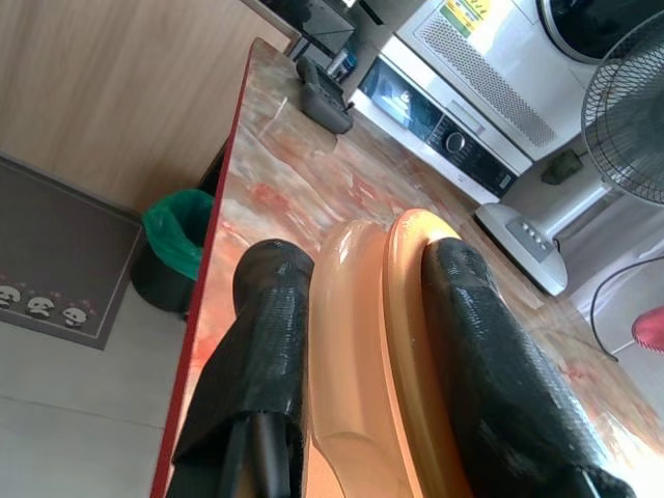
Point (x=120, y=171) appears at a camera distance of 106 centimeters.
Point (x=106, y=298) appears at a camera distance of 99 centimeters.
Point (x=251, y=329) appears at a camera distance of 7 centimeters.
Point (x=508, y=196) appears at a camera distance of 113 centimeters.
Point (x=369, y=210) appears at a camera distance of 50 centimeters.
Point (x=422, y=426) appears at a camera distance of 6 centimeters.
